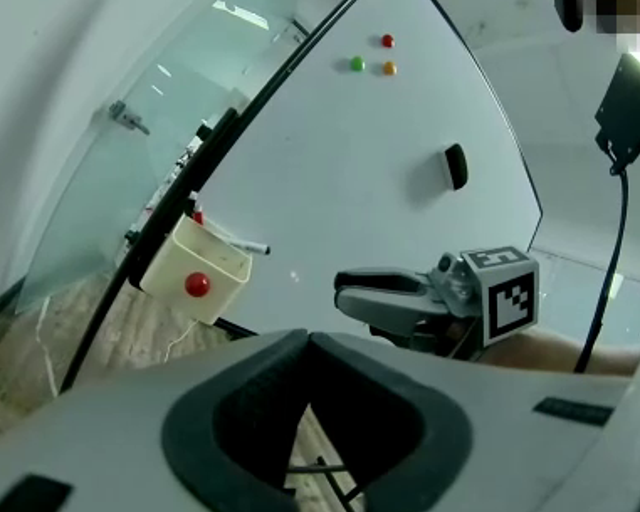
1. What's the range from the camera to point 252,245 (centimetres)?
39.2 cm.
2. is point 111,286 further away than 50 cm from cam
No.
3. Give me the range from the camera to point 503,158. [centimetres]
67.1 cm.
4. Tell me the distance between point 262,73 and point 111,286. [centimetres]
203.0 cm.
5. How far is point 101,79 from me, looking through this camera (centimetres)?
50.2 cm.
